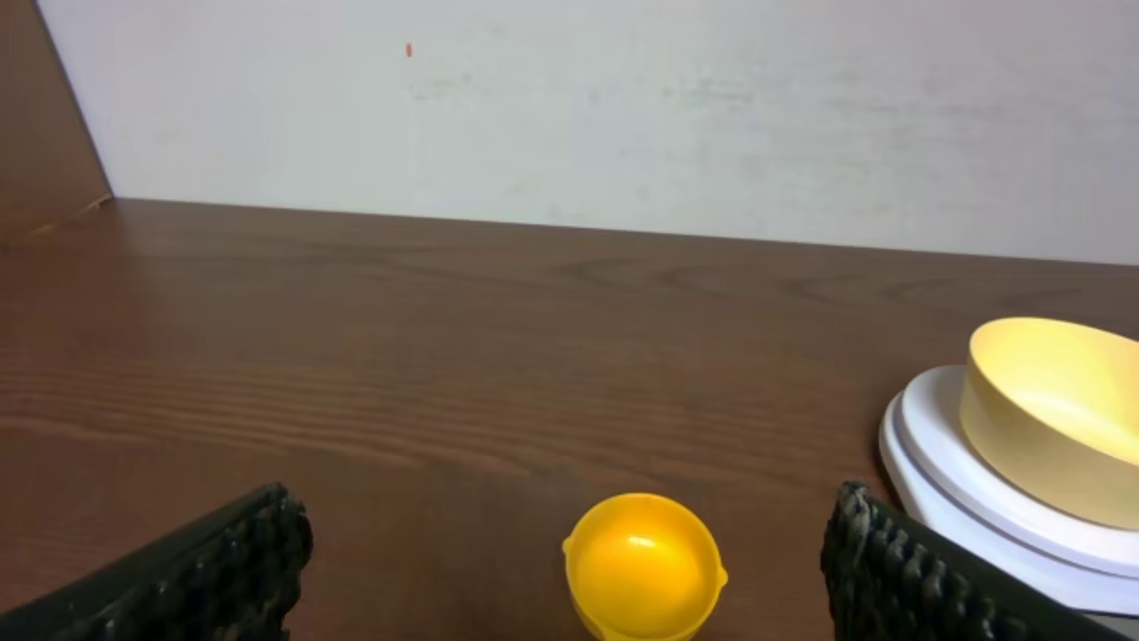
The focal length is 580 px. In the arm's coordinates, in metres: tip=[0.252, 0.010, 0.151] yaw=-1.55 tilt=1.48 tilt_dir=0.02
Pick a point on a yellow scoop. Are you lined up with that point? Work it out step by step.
Yellow scoop: at (646, 576)
Where the gripper would land, going straight down: below the picture
Gap right in the picture: about 0.040 m
Gap up in the picture: about 0.100 m
Picture right, in the arm's axes = (cos(yaw), sin(yaw)) = (cos(-1.55), sin(-1.55)) = (0.021, -1.000)
Picture up, in the arm's axes = (-sin(yaw), cos(yaw)) = (1.000, 0.021)
Move = gap right * picture right + gap up * picture up = 0.040 * (0.021, -1.000) + 0.100 * (1.000, 0.021) = (0.101, -0.038) m
New position = tip + move = (0.252, 0.010) + (0.101, -0.038) = (0.353, -0.028) m
Length of the move = sqrt(0.101^2 + (-0.038)^2) = 0.108 m
Lined up (within 0.02 m)? 0.108 >= 0.02, so no
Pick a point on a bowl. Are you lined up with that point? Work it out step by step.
Bowl: at (1050, 397)
Where the gripper would land, going straight down: below the picture
Gap right in the picture: about 0.274 m
Gap up in the picture: about 0.190 m
Picture right, in the arm's axes = (cos(yaw), sin(yaw)) = (cos(-1.55), sin(-1.55)) = (0.021, -1.000)
Picture up, in the arm's axes = (-sin(yaw), cos(yaw)) = (1.000, 0.021)
Move = gap right * picture right + gap up * picture up = 0.274 * (0.021, -1.000) + 0.190 * (1.000, 0.021) = (0.196, -0.270) m
New position = tip + move = (0.252, 0.010) + (0.196, -0.270) = (0.448, -0.260) m
Length of the move = sqrt(0.196^2 + (-0.270)^2) = 0.334 m
Lined up (within 0.02 m)? 0.334 >= 0.02, so no
